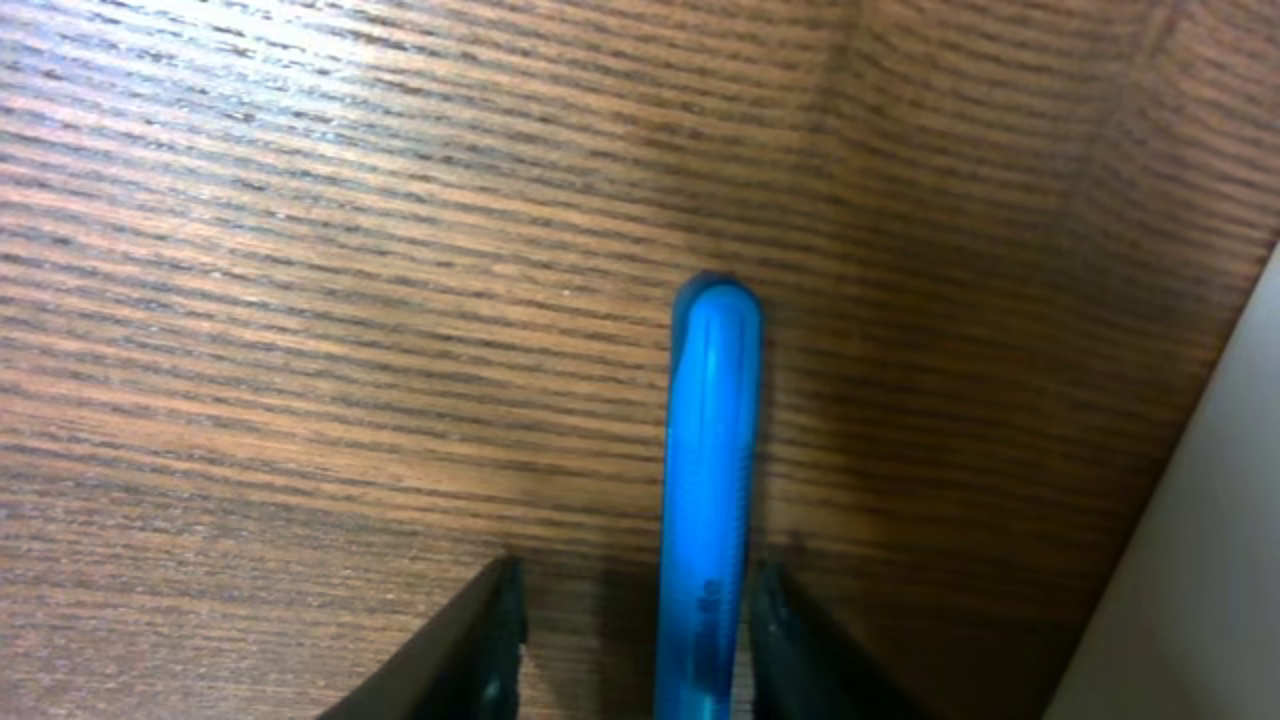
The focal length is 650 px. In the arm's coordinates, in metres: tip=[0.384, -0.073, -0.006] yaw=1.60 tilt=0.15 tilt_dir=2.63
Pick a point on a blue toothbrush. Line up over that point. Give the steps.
Blue toothbrush: at (713, 403)
Going straight down, the gripper lands at: (636, 557)
Offset right in the image ≈ 0.009 m
Offset up in the image ≈ 0.032 m
Image right, in the arm's axes = (cos(yaw), sin(yaw)) = (cos(1.60), sin(1.60)) = (-0.029, 1.000)
Image up, in the arm's axes = (-sin(yaw), cos(yaw)) = (-1.000, -0.029)
Move = offset right × image right + offset up × image up = 0.009 × (-0.029, 1.000) + 0.032 × (-1.000, -0.029) = (-0.032, 0.008) m
Target = tip + move = (0.384, -0.073) + (-0.032, 0.008) = (0.352, -0.065) m
Distance to move = √((-0.032)² + 0.008²) = 0.033 m
Lined up before moving (within 0.02 m)? 0.033 ≥ 0.02, so no
